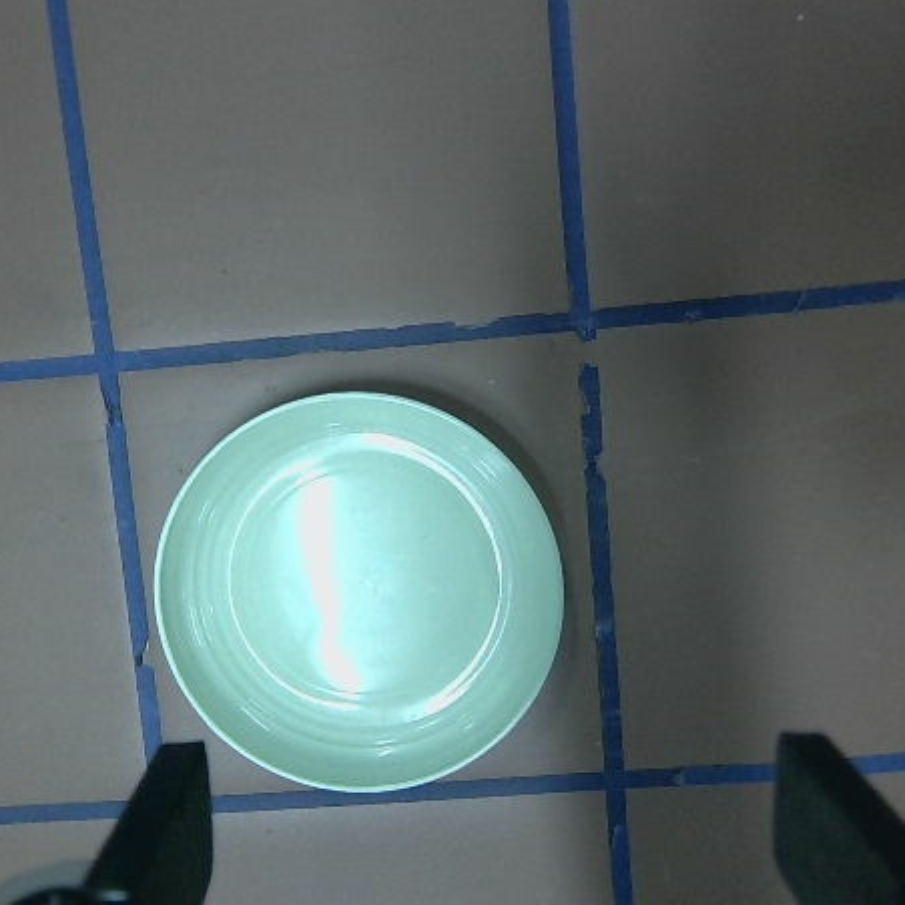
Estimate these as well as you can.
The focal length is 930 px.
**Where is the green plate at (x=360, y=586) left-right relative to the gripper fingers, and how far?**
4.0 cm to the left

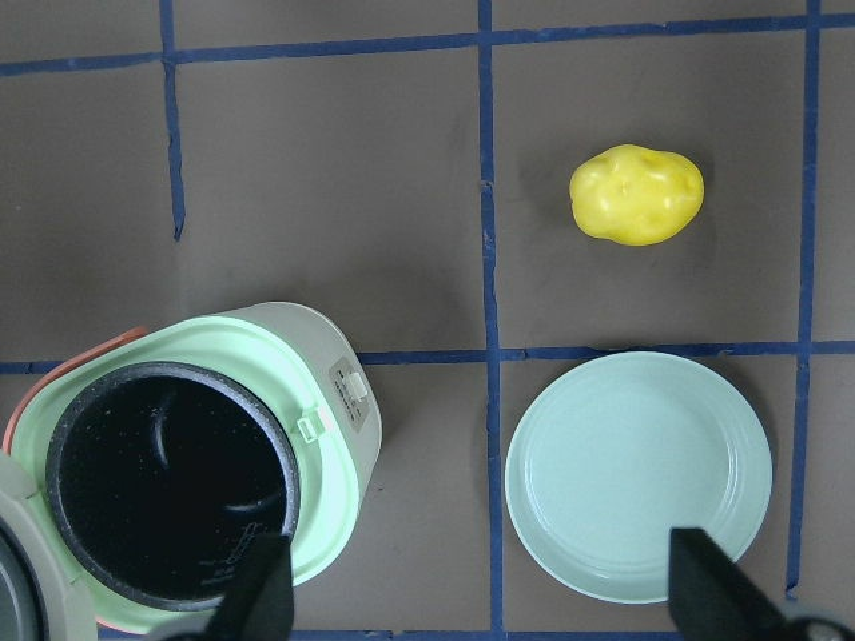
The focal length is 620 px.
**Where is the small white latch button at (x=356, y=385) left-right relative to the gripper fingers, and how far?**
6.4 cm to the left

